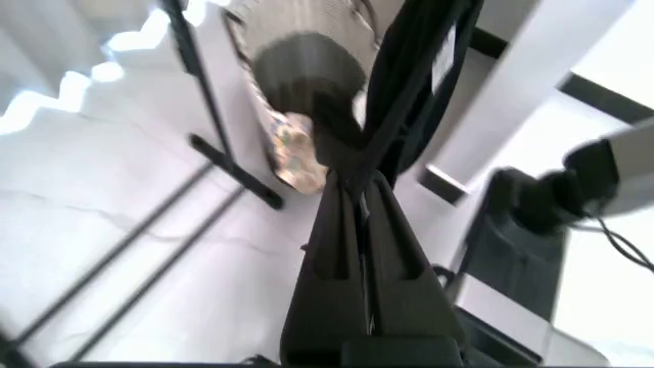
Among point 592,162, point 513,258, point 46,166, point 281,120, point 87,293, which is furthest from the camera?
point 46,166

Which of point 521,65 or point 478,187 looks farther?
point 478,187

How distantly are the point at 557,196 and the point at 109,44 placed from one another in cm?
141.9

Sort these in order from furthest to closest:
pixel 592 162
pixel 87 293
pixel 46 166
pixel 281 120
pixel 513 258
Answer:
pixel 46 166, pixel 87 293, pixel 281 120, pixel 513 258, pixel 592 162

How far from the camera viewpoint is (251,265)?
95.9 cm

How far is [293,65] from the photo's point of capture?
1.073m

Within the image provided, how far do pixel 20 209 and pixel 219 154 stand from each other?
587 millimetres

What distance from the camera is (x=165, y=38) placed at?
1.301 metres

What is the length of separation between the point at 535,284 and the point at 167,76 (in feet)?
4.300

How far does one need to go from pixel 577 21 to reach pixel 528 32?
0.072 meters

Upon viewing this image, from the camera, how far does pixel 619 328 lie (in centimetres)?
92.5

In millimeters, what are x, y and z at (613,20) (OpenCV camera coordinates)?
(458, -269, 527)

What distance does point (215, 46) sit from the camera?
1340mm

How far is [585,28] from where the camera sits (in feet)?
1.812

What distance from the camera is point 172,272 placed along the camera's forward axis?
0.925 meters

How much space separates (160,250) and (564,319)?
116.1 cm

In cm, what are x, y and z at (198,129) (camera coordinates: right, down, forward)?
(-45.1, -20.4, 115.2)

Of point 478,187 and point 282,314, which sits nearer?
point 282,314

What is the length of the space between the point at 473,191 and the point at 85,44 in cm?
139.6

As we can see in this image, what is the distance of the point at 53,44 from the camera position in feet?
3.388

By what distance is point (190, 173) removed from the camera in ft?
3.520

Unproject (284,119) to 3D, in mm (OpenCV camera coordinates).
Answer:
(-83, -132, 641)

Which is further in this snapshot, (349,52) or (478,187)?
(478,187)
